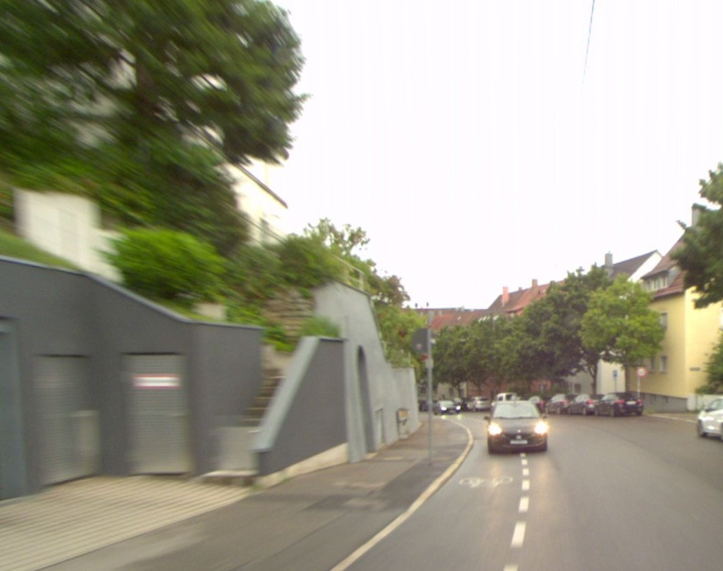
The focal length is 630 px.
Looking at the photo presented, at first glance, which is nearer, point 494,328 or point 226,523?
point 226,523

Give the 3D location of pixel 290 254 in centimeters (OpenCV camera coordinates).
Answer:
(-131, -59, 1524)

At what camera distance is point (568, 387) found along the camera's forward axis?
2032 inches

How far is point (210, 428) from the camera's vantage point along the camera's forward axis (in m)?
11.3

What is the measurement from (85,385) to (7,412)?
1.44m

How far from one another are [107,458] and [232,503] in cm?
230

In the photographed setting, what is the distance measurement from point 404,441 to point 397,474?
8808 millimetres

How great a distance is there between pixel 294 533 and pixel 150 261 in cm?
527

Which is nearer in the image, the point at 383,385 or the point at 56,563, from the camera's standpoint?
the point at 56,563

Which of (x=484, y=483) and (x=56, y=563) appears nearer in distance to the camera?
(x=56, y=563)

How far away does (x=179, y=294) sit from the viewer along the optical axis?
11.6 meters

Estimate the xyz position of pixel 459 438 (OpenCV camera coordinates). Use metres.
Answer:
(3.60, 5.59, 23.09)

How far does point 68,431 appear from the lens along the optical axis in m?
11.3

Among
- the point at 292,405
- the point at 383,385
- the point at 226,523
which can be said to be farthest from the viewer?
the point at 383,385

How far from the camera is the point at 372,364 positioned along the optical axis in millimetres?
18353

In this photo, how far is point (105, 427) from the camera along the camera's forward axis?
11.4 metres

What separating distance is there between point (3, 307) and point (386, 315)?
16150mm

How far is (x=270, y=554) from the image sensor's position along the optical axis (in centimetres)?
712

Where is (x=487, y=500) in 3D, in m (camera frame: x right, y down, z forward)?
(1.96, 3.41, 9.68)

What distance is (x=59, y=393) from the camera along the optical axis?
438 inches

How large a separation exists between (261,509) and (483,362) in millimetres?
59184

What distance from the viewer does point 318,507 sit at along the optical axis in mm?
9564

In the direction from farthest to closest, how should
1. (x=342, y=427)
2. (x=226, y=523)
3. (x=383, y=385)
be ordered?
(x=383, y=385) > (x=342, y=427) > (x=226, y=523)
